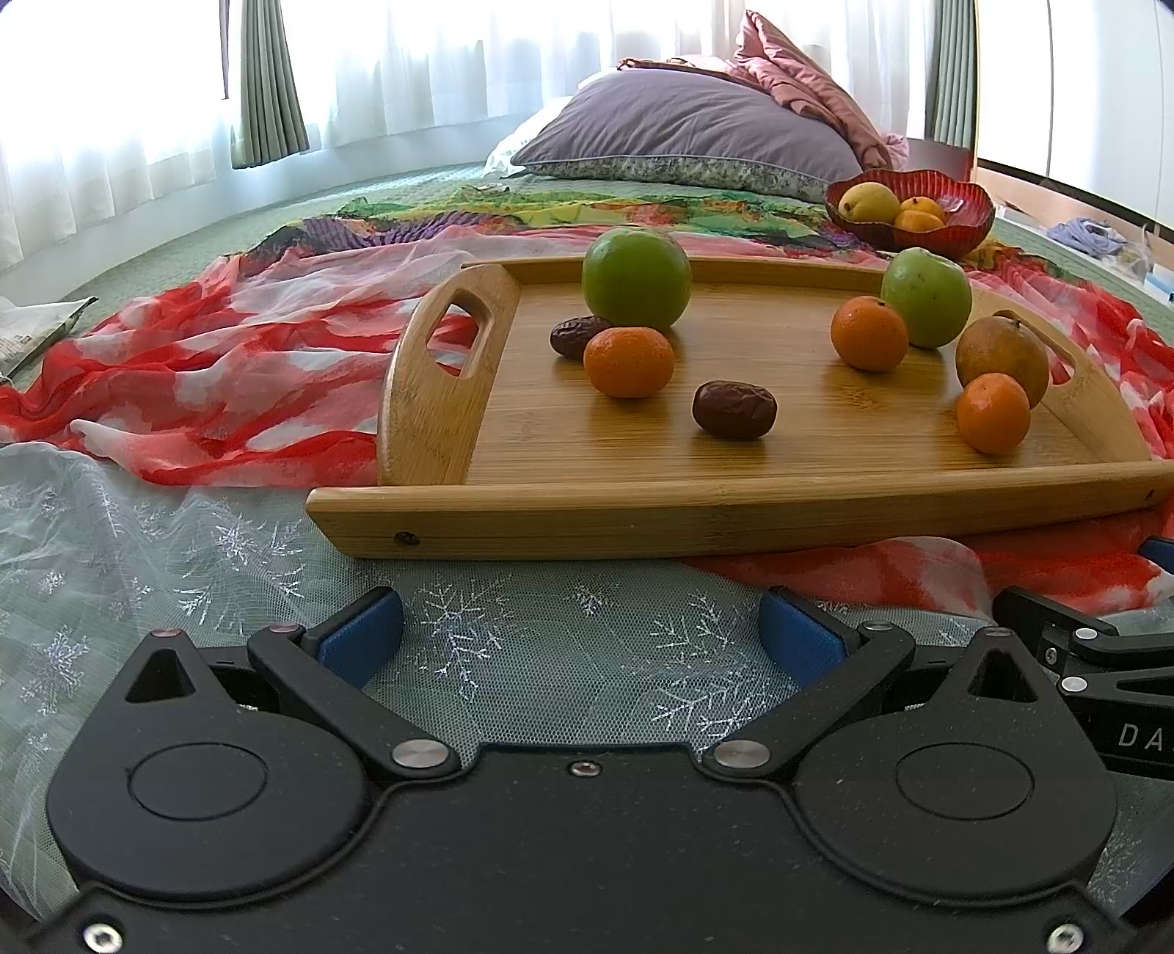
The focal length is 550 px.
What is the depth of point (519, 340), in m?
0.276
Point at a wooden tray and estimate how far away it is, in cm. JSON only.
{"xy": [507, 459], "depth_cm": 19.4}
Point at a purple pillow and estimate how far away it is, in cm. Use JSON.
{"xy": [633, 124], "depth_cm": 86.1}
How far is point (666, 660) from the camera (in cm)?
13.1
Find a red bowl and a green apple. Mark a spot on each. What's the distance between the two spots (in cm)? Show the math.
Red bowl: pixel (968, 207), depth ≈ 48.4 cm
Green apple: pixel (637, 276), depth ≈ 25.3 cm
Gap across the image ≈ 48.4 cm
Depth gap = 48.4 − 25.3 = 23.1 cm
Distance = √(gap across the image² + depth gap²) = √(48.4² + 23.1²) = 53.6 cm
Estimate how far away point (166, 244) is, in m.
1.017
